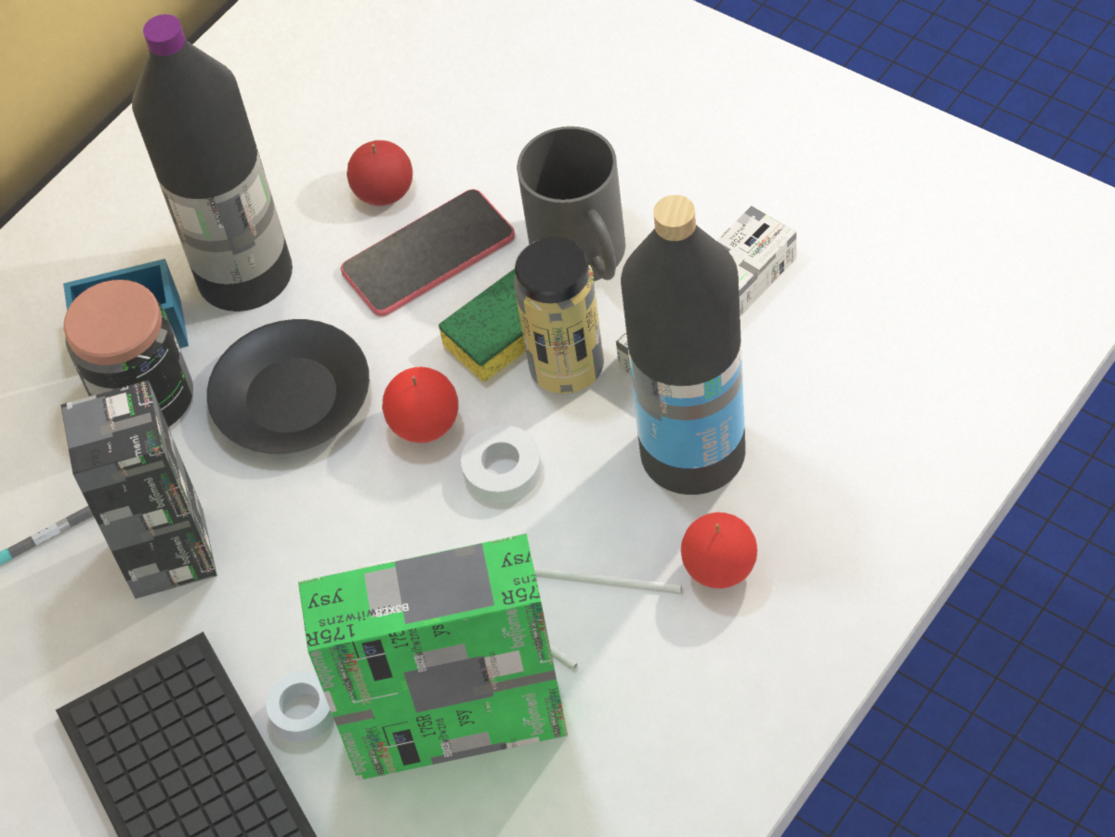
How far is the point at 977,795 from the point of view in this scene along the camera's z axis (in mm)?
2375

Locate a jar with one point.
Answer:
[127,345]

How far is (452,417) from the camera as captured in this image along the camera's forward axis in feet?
6.063

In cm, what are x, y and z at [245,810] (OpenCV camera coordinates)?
(-23.6, 29.7, 167.9)

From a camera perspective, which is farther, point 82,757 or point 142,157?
point 142,157

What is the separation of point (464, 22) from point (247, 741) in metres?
0.784

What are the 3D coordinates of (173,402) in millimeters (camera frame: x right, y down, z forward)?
(-327, -14, 1886)

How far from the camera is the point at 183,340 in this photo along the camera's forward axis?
1949mm

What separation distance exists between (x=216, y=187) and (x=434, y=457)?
288 millimetres

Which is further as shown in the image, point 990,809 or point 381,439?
point 990,809

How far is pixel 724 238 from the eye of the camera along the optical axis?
1.920 metres

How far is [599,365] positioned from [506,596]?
1.267 feet

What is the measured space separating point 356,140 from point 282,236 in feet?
0.534

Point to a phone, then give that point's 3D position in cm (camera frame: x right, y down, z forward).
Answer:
(427, 252), at (-11.6, -14.8, 198.1)

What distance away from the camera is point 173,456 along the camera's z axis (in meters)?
1.731

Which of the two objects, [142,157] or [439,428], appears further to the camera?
[142,157]

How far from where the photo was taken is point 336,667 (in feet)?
5.106

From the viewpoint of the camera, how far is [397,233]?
199.7cm

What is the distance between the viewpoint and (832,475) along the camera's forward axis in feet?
5.966
